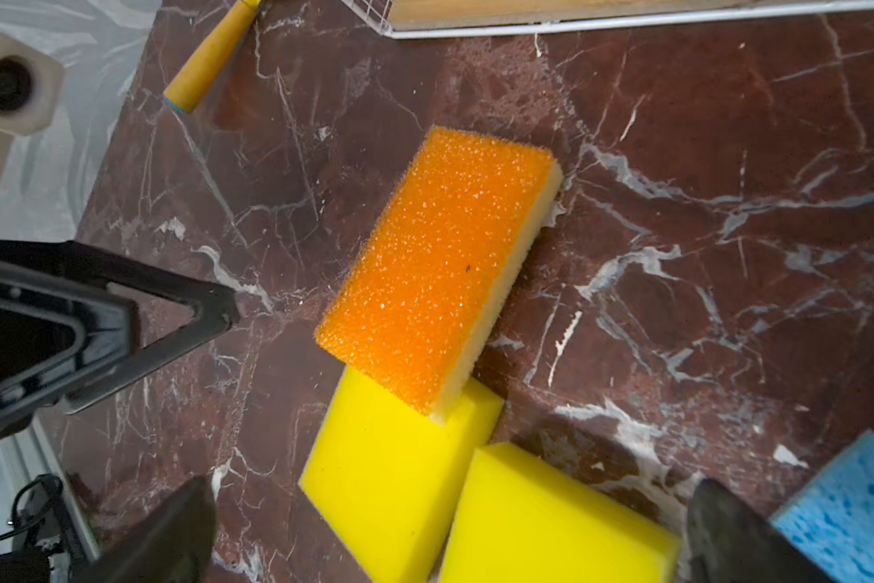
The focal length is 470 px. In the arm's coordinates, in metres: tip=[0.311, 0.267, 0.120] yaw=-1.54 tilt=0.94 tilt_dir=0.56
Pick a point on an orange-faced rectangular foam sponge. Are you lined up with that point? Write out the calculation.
Orange-faced rectangular foam sponge: pixel (409, 320)
Going straight down, the gripper lands at: (604, 445)
Offset right in the image ~ -0.064 m
Offset up in the image ~ 0.045 m
Image right, in the arm's axes = (cos(yaw), sin(yaw)) = (cos(-1.54), sin(-1.54)) = (0.031, -1.000)
Image up, in the arm's axes = (-sin(yaw), cos(yaw)) = (1.000, 0.031)
Move = offset right * image right + offset up * image up = -0.064 * (0.031, -1.000) + 0.045 * (1.000, 0.031) = (0.043, 0.065) m
New position = tip + move = (0.311, 0.267) + (0.043, 0.065) = (0.354, 0.332) m
Length of the move = sqrt(0.043**2 + 0.065**2) = 0.078 m
Lined up (within 0.02 m)? 0.078 >= 0.02, so no
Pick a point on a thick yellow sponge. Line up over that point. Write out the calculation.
Thick yellow sponge: pixel (558, 567)
Going straight down, the gripper lands at: (604, 445)
Offset right in the image ~ -0.010 m
Offset up in the image ~ -0.033 m
Image right, in the arm's axes = (cos(yaw), sin(yaw)) = (cos(-1.54), sin(-1.54)) = (0.031, -1.000)
Image up, in the arm's axes = (-sin(yaw), cos(yaw)) = (1.000, 0.031)
Move = offset right * image right + offset up * image up = -0.010 * (0.031, -1.000) + (-0.033) * (1.000, 0.031) = (-0.033, 0.009) m
New position = tip + move = (0.311, 0.267) + (-0.033, 0.009) = (0.278, 0.276) m
Length of the move = sqrt((-0.033)**2 + 0.009**2) = 0.034 m
Lined up before the move (within 0.02 m)? 0.034 >= 0.02, so no
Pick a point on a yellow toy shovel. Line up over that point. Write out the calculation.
Yellow toy shovel: pixel (195, 78)
Going straight down, the gripper lands at: (604, 445)
Offset right in the image ~ -0.307 m
Offset up in the image ~ 0.256 m
Image right, in the arm's axes = (cos(yaw), sin(yaw)) = (cos(-1.54), sin(-1.54)) = (0.031, -1.000)
Image up, in the arm's axes = (-sin(yaw), cos(yaw)) = (1.000, 0.031)
Move = offset right * image right + offset up * image up = -0.307 * (0.031, -1.000) + 0.256 * (1.000, 0.031) = (0.246, 0.315) m
New position = tip + move = (0.311, 0.267) + (0.246, 0.315) = (0.557, 0.582) m
Length of the move = sqrt(0.246**2 + 0.315**2) = 0.400 m
Lined up before the move (within 0.02 m)? 0.400 >= 0.02, so no
